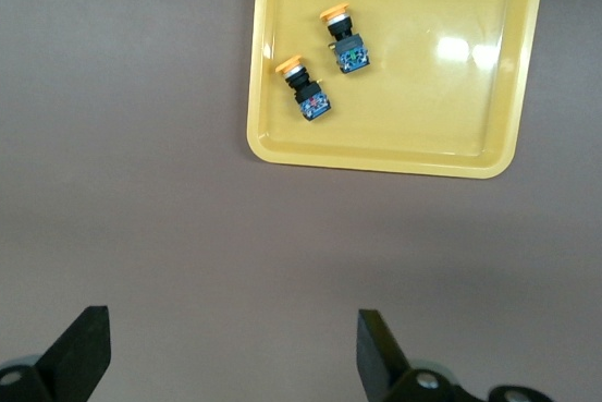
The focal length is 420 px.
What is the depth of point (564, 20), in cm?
51.9
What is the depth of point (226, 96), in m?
0.552
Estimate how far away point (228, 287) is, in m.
0.593
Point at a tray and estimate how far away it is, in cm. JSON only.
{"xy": [444, 19], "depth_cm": 52.5}
